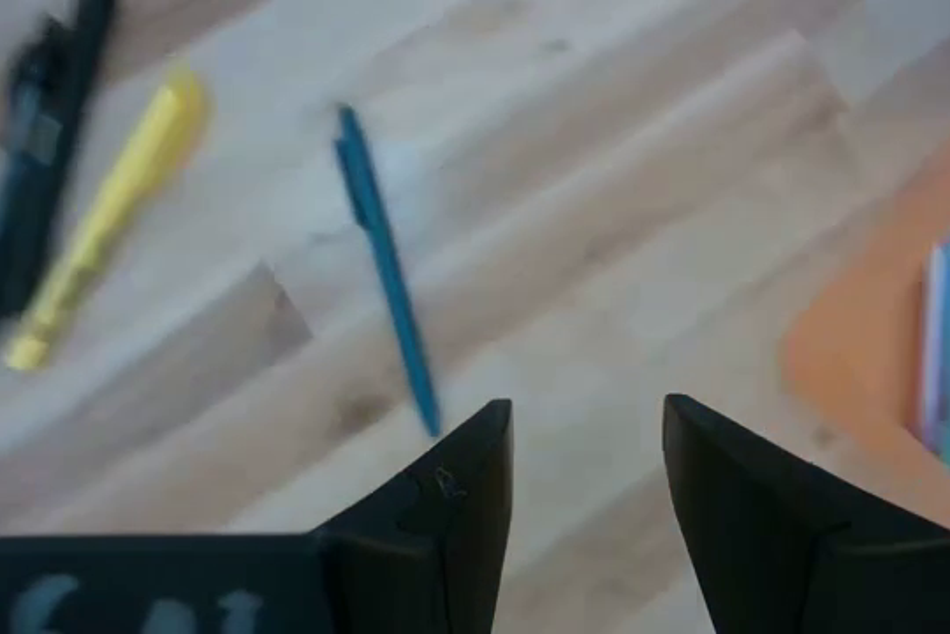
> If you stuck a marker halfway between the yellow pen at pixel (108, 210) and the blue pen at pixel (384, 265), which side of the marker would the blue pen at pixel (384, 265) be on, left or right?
Right.
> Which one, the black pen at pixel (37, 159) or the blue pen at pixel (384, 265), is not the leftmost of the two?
The blue pen.
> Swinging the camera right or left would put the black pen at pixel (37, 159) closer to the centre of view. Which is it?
Left.
